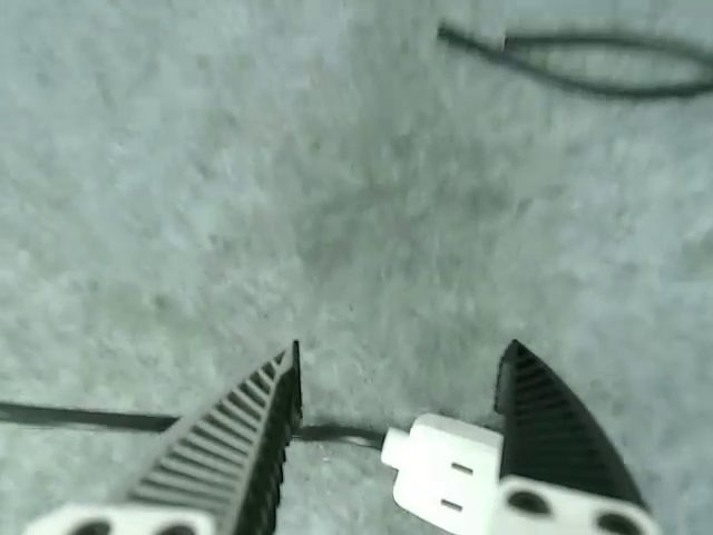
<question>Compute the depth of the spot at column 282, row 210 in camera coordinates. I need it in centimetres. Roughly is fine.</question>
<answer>around 18 cm</answer>
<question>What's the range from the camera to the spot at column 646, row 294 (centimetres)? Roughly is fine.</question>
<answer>around 17 cm</answer>
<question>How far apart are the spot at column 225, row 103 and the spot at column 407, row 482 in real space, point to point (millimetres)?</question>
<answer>around 141 mm</answer>
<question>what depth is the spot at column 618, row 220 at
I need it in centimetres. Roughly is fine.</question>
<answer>around 17 cm</answer>
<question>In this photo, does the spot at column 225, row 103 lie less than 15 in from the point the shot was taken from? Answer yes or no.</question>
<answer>yes</answer>
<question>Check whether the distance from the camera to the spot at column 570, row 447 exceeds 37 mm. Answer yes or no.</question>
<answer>yes</answer>
